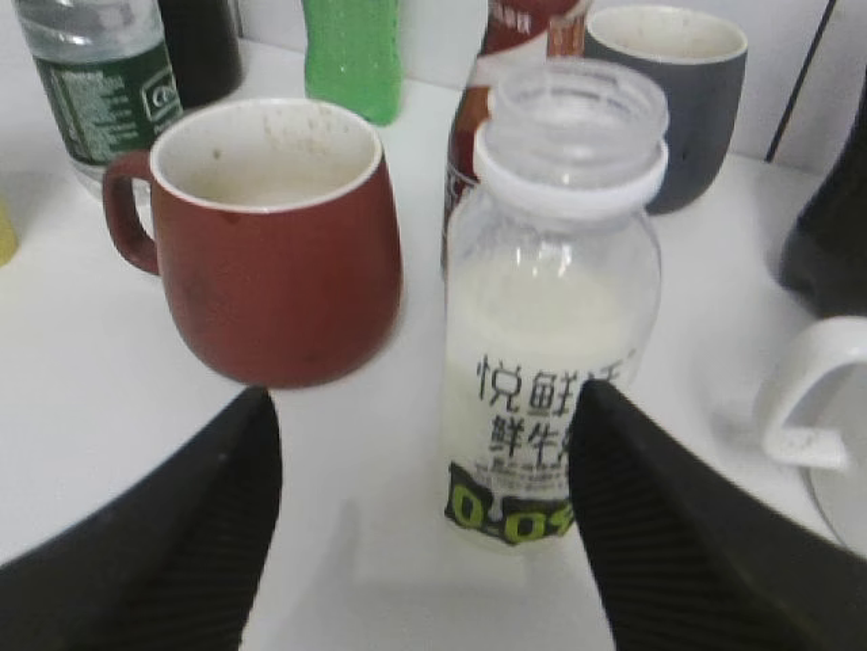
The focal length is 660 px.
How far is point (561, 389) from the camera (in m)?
0.151
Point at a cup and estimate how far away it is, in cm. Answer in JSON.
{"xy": [272, 251], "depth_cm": 20.6}
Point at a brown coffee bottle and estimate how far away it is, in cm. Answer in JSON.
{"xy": [822, 265], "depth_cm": 27.8}
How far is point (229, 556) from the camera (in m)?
0.094
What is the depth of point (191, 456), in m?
0.094
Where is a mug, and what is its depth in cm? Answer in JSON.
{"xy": [790, 403], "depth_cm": 19.0}
